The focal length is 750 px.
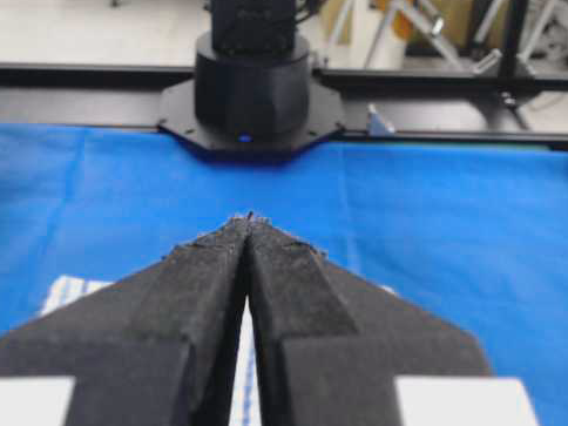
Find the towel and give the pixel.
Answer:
(71, 289)

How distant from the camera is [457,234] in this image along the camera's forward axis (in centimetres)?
70.1

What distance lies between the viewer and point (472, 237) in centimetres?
69.7

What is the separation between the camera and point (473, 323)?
0.391ft

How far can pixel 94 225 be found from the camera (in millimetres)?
677

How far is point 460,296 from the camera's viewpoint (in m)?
0.124
